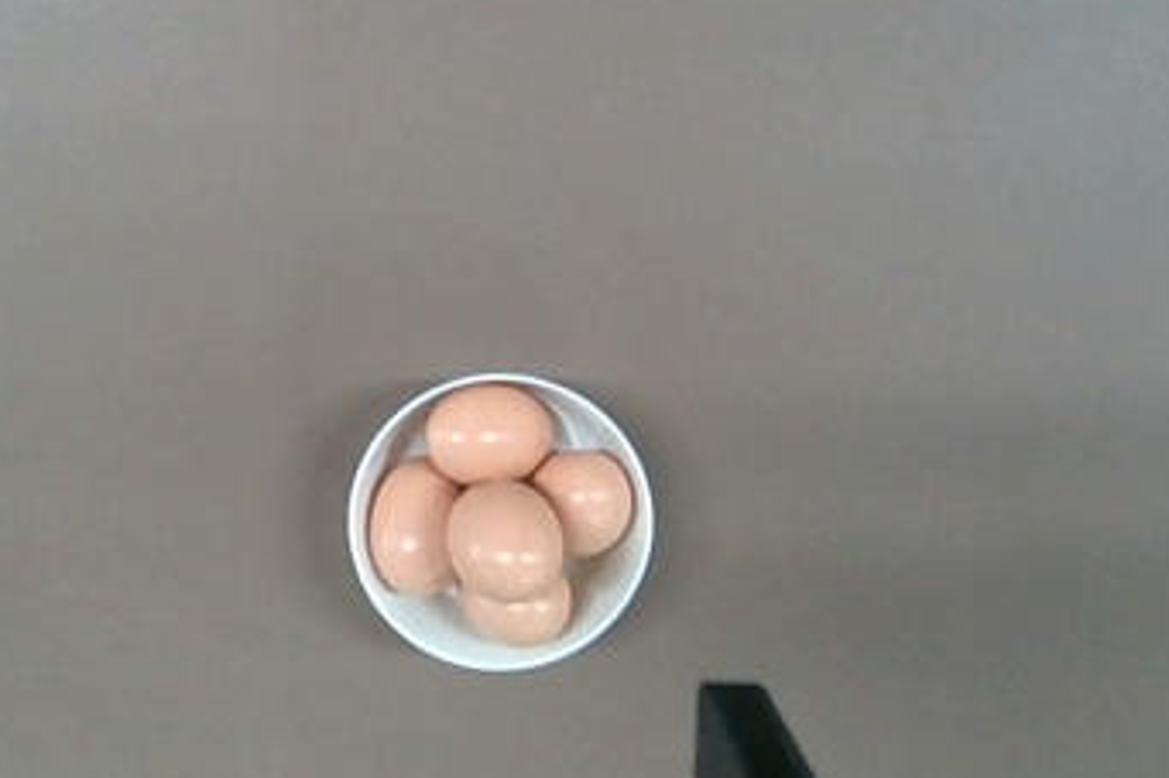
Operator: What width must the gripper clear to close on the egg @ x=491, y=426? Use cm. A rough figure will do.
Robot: 5 centimeters.
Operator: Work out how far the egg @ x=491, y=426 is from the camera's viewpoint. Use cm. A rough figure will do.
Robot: 51 centimeters.
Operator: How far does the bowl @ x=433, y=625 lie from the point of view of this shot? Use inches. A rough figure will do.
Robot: 21 inches.
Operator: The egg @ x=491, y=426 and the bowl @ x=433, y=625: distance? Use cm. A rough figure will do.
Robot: 9 centimeters.
